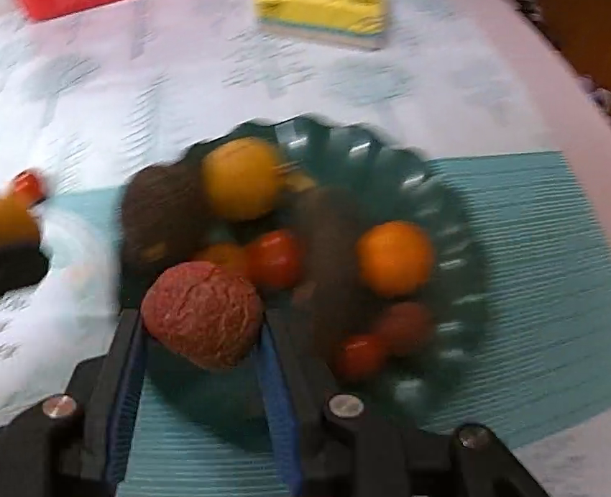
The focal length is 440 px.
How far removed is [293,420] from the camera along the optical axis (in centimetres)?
8.3

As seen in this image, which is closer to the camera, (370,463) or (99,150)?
(370,463)

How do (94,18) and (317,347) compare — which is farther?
(94,18)

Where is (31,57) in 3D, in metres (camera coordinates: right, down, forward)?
(-0.319, -0.229, 0.412)

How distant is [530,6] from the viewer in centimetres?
184.9

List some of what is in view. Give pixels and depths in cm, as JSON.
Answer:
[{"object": "green plate", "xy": [451, 188], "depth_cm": 30.0}, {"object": "rough red fruit", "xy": [203, 314], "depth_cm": 11.2}]

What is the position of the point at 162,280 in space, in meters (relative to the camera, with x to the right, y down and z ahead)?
(-0.039, 0.009, 0.117)

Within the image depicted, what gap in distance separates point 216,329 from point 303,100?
0.31 m

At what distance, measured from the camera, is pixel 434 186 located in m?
0.30

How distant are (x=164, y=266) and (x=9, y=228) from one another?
0.12m

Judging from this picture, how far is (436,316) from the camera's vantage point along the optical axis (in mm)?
264

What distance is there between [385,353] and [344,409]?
0.17m

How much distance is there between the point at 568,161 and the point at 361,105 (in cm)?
21.2

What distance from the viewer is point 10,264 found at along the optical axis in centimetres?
11.0

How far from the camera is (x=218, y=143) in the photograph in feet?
1.02

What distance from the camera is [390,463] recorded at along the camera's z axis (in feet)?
0.23

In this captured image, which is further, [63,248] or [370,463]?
[63,248]

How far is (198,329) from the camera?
0.11 m
